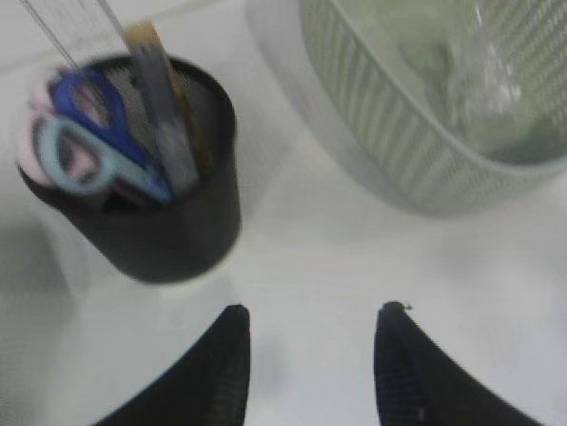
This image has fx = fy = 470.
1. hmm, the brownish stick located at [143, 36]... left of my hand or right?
Left.
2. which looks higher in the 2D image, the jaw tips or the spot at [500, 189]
The spot at [500, 189].
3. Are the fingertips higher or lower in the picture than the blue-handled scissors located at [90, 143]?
Lower.
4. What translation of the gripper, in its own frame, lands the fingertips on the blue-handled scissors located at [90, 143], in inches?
Left by 3.3 in, up by 1.3 in and forward by 3.0 in.
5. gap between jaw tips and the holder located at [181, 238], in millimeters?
96 mm.
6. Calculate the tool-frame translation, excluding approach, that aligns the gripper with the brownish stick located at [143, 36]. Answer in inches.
Left by 2.5 in and up by 2.8 in.
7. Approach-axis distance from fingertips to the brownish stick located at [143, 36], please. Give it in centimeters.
9.0 cm.
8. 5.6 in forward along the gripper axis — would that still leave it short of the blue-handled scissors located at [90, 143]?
No.
